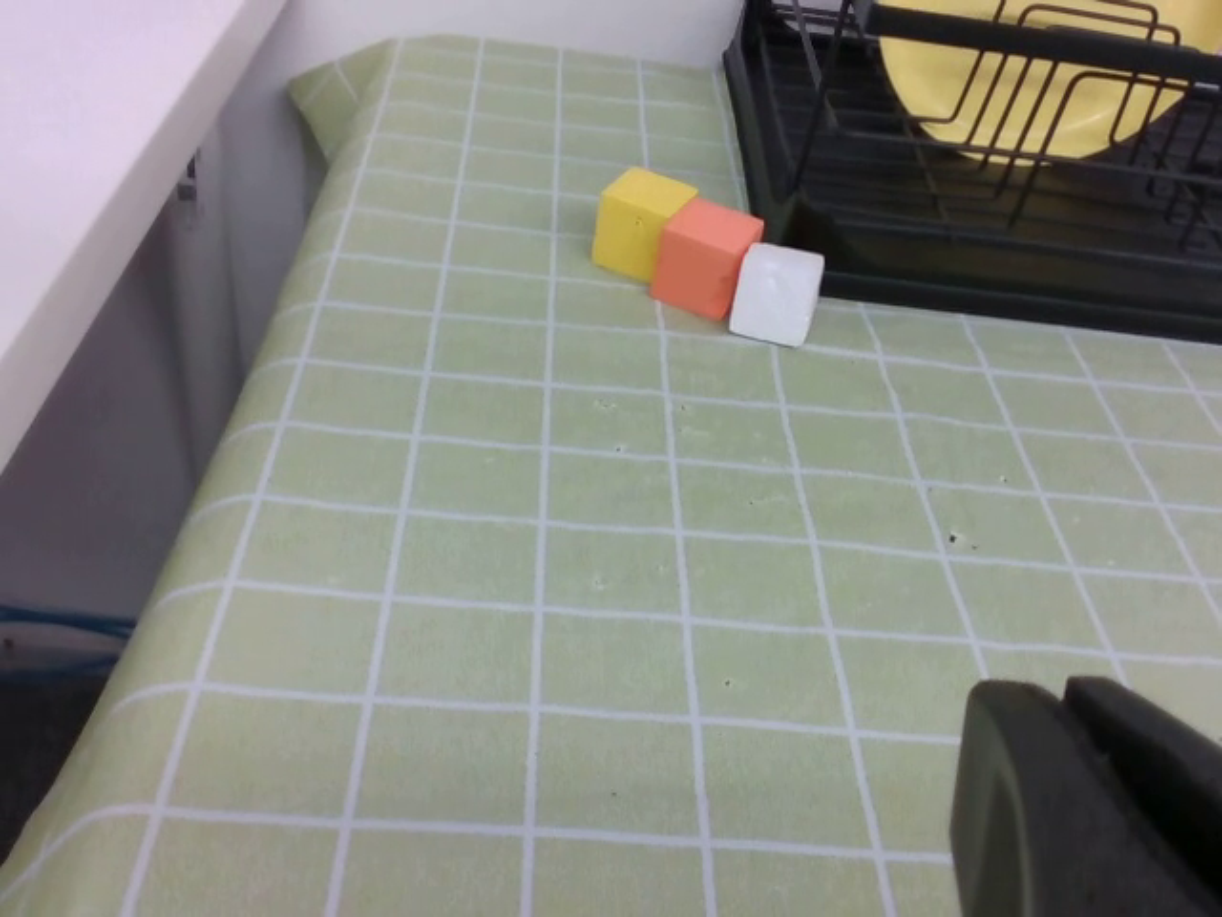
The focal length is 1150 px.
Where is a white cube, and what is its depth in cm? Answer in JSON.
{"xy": [778, 277], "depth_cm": 47.9}
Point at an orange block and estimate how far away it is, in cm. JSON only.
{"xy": [707, 237], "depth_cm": 48.8}
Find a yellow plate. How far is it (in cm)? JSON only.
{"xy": [930, 75], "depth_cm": 62.7}
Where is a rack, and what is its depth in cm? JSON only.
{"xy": [1104, 239], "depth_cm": 56.7}
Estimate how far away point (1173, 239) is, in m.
0.575
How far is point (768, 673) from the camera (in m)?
0.357
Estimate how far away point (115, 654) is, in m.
1.061
